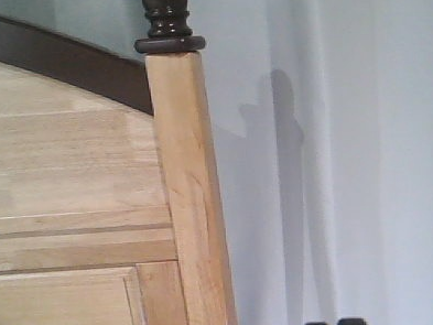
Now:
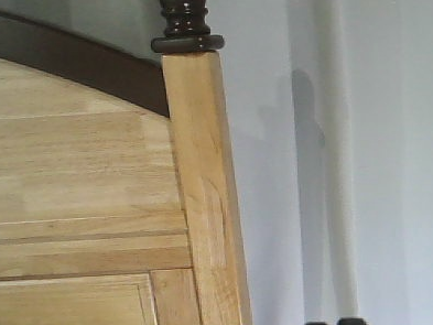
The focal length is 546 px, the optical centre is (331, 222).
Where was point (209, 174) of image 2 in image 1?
[193, 170]
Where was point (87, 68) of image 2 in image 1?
[73, 68]
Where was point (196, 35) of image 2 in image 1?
[178, 37]
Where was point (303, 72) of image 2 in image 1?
[282, 71]
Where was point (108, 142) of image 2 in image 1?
[94, 139]
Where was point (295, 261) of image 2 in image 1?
[277, 254]
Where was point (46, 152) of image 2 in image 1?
[34, 149]
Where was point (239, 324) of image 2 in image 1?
[223, 314]
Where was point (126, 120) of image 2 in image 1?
[111, 118]
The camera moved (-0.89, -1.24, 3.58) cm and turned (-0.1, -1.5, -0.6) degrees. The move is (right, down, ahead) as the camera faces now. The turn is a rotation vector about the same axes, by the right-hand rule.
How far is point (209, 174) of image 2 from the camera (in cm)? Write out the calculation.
Match in image 1: (193, 170)
Lens distortion: small
With the camera's turn undone = (193, 170) rotated by (0.1, 1.5, 0.6) degrees = (209, 168)
Parallax in y = 168 - 174 = -6 px, too small to triangulate
Estimated depth ≈ 74.0 cm
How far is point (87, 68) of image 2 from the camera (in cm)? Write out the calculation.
Match in image 1: (73, 68)
Lens distortion: small
With the camera's turn undone = (73, 68) rotated by (0.1, 1.5, 0.6) degrees = (92, 66)
Parallax in x = 92 - 87 = 5 px, too small to triangulate
Estimated depth ≈ 71.9 cm
